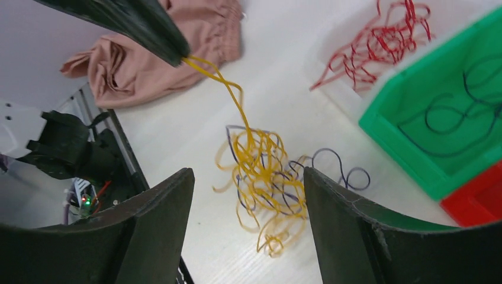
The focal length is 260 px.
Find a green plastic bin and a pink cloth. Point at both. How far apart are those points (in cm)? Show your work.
Green plastic bin: at (431, 119), depth ≈ 31.1 cm
Pink cloth: at (133, 78), depth ≈ 53.6 cm
Difference in the image plane ≈ 47.9 cm
Depth difference = 53.6 - 31.1 = 22.5 cm
Straight-line distance = sqrt(difference in the image plane^2 + depth difference^2) = sqrt(47.9^2 + 22.5^2) = 52.9 cm
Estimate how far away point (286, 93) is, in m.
0.417
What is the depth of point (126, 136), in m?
0.514
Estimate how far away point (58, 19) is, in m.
0.549
